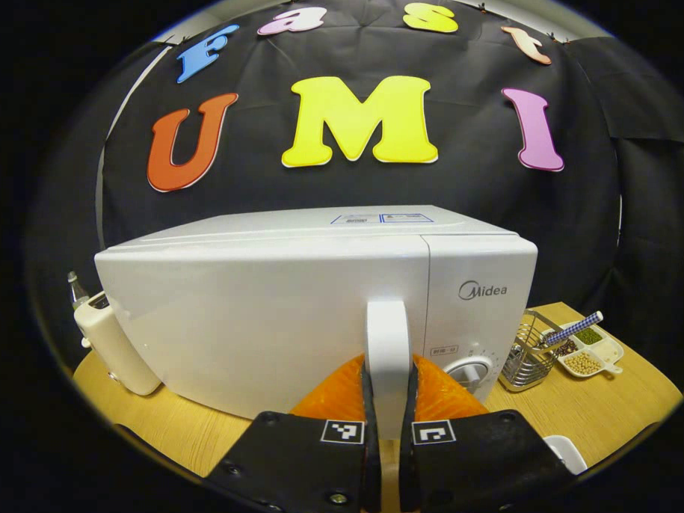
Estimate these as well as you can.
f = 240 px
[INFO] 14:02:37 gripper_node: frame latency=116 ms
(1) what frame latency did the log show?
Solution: 116 ms
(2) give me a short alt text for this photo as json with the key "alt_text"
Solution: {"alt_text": "a gripper holding the handle of a white microwave on a wooden table, with colorful letters on a black backdrop"}
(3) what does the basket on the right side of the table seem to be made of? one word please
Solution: metal
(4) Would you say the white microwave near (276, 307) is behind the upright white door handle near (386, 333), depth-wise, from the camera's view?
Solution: Yes.
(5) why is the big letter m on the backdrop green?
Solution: it's actually yellow, not green.
